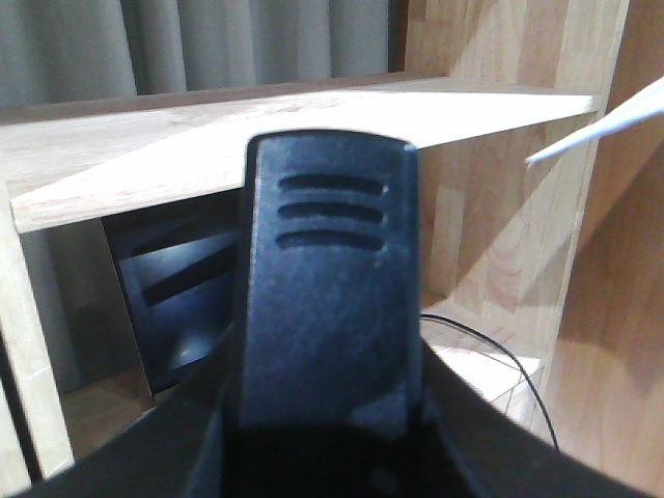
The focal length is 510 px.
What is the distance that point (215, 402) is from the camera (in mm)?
79

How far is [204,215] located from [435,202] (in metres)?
0.361

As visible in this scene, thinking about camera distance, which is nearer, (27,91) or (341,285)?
(341,285)

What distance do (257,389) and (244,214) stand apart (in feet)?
0.094

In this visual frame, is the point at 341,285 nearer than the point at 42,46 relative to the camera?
Yes

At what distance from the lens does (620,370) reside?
0.640 m

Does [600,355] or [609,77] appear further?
[600,355]

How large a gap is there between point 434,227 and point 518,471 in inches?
29.61

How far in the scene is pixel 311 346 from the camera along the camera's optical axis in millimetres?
82

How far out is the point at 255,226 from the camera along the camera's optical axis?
0.085 meters

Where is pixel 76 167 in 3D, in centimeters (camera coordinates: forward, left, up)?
(29.8, 14.1, 3.4)

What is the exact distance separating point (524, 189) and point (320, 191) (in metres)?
0.620

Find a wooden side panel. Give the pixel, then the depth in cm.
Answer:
[498,187], 68.3 cm

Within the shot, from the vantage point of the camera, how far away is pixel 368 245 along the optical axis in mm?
88

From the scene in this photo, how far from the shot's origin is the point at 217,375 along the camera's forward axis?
86 millimetres

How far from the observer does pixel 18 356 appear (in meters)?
0.264

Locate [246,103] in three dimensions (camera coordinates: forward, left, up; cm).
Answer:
(50.2, 7.2, 12.0)

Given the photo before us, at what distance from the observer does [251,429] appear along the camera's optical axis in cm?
8.0

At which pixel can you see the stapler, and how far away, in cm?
[327, 292], 8.5 cm
